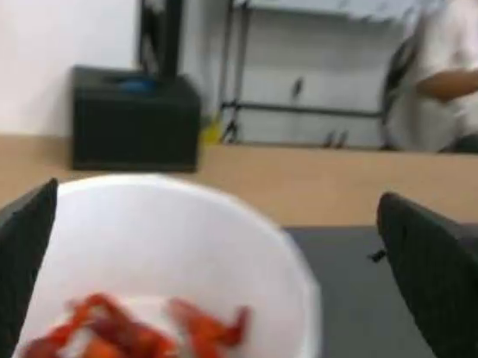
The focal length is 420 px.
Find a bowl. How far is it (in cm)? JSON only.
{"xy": [145, 241], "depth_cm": 40.6}
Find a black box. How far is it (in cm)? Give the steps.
Position in the image: (136, 122)
Opposite edges: (73, 117), (200, 122)
Span in the image = sqrt((200 - 73)**2 + (122 - 117)**2) = 127 px
Real span ~ 19.1 cm
Distance from the camera = focal length * real span / span in the image = 420 * 19.1 / 127 = 63.2 cm
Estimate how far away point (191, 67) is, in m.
3.00
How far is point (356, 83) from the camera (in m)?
3.29
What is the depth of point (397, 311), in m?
0.45
